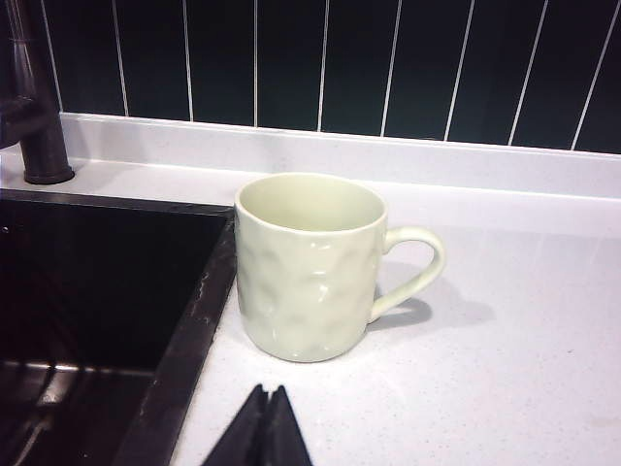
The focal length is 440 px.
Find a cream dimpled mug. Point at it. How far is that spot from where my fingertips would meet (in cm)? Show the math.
Where the fingertips would meet: pixel (274, 403), depth ≈ 9.6 cm
Cream dimpled mug: pixel (310, 267), depth ≈ 23.7 cm
Ahead = object depth - fingertip depth = 23.7 - 9.6 = 14.1 cm
Right of the fingertips ≈ 0.6 cm
Down from the fingertips ≈ -1.8 cm
Distance = sqrt(ahead^2 + right^2 + down^2) = sqrt(14.1^2 + 0.6^2 + (-1.8)^2) = 14.2 cm
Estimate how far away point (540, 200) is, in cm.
54.1
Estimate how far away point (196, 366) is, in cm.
26.1
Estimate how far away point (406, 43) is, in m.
0.49
